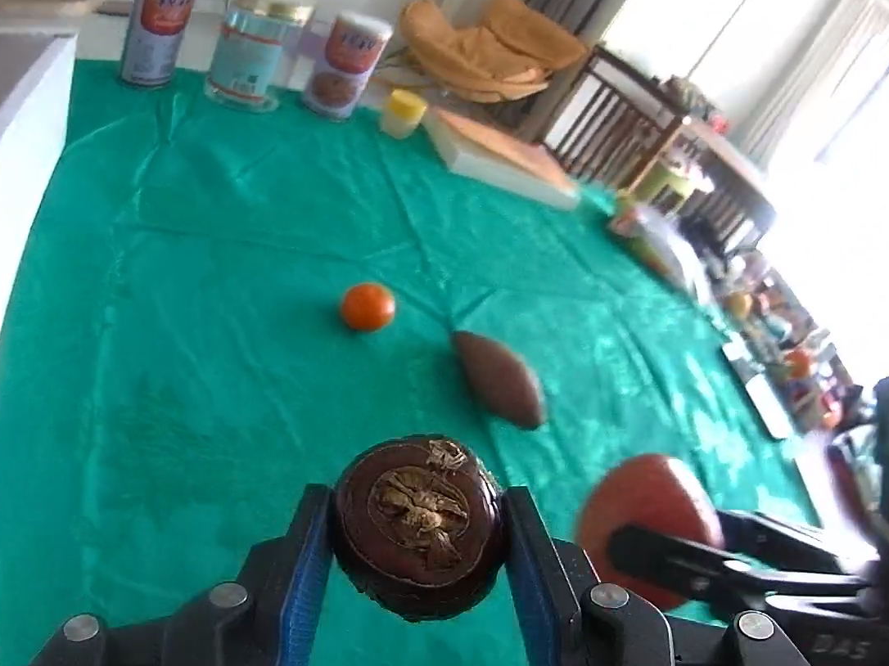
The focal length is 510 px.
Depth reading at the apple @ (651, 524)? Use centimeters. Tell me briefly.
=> Around 17.1 centimeters.
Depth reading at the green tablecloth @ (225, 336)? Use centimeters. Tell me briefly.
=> Around 28.3 centimeters.
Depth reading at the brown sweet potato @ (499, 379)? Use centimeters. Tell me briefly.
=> Around 32.8 centimeters.
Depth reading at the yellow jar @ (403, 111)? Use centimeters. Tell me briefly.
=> Around 54.7 centimeters.
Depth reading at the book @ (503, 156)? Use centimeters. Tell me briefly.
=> Around 60.5 centimeters.
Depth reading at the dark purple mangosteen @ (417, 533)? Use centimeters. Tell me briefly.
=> Around 10.2 centimeters.
